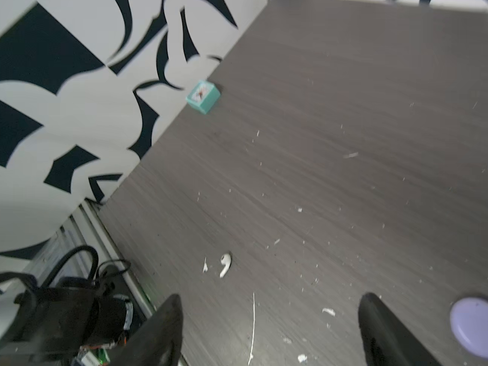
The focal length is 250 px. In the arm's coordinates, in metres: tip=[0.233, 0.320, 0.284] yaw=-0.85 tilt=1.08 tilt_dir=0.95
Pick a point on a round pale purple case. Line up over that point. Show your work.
Round pale purple case: pixel (481, 326)
Going straight down, the gripper lands at: (357, 325)
Error right in the picture ≈ 0.121 m
Error up in the picture ≈ -0.003 m
Picture right, in the arm's axes = (cos(yaw), sin(yaw)) = (cos(-0.85), sin(-0.85)) = (0.660, -0.751)
Picture up, in the arm's axes = (-sin(yaw), cos(yaw)) = (0.751, 0.660)
Move = error right · picture right + error up · picture up = 0.121 · (0.660, -0.751) + (-0.003) · (0.751, 0.660) = (0.078, -0.093) m
Target = tip + move = (0.233, 0.320) + (0.078, -0.093) = (0.311, 0.227) m
Distance to move = √(0.078² + (-0.093)²) = 0.121 m
Lined up before moving (within 0.02 m)? 0.121 ≥ 0.02, so no
